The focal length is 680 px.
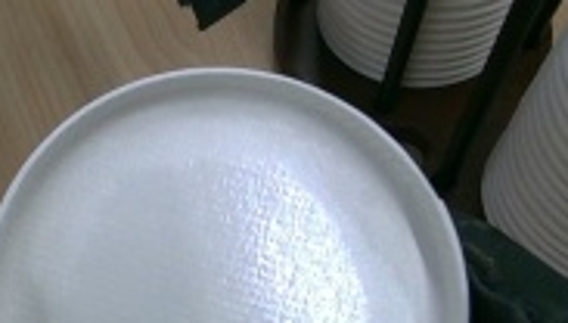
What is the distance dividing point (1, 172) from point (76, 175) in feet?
0.660

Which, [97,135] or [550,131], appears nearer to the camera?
[97,135]

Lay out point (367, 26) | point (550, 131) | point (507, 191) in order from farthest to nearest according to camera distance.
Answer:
point (367, 26)
point (507, 191)
point (550, 131)

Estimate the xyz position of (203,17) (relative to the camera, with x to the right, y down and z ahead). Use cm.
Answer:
(-2.2, -3.8, 18.3)

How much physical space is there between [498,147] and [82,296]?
0.636ft

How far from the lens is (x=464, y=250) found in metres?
0.090

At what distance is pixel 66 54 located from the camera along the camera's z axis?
0.296 metres

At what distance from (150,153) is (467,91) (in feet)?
0.690

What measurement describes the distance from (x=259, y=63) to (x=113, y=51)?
65mm

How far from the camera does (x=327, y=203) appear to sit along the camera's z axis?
0.275 ft

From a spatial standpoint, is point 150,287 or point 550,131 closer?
point 150,287

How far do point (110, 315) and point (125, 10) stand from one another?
256 millimetres

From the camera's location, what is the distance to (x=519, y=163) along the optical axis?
220 mm

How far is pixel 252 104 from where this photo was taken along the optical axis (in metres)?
0.085

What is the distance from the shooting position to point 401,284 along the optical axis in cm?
8.2

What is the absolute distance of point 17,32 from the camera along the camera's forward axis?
302 mm

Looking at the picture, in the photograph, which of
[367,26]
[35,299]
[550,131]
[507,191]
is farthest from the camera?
[367,26]

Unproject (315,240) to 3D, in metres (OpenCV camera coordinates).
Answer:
(0.003, 0.010, 0.082)

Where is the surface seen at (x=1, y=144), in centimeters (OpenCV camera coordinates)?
(-11.8, -0.8, 26.9)

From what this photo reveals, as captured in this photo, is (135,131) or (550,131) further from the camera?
(550,131)

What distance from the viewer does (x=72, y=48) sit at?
29.8 cm

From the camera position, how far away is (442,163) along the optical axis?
0.247 meters
